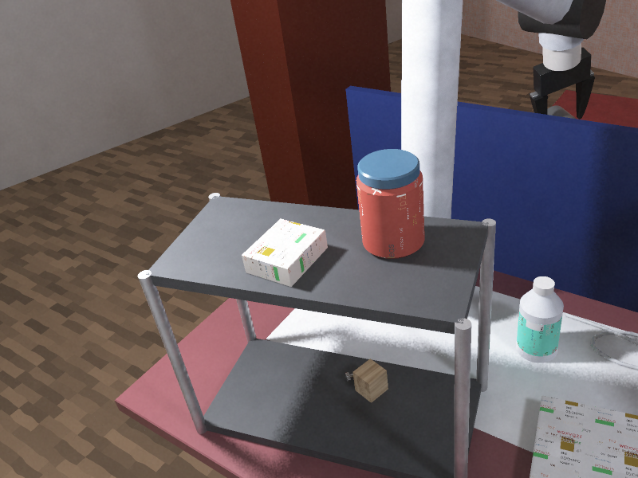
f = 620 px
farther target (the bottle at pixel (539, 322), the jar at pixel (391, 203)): the bottle
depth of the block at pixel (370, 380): 915 millimeters
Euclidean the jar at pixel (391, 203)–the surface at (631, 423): 472 millimeters
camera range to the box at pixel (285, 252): 728 millimeters
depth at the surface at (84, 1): 3032 millimeters
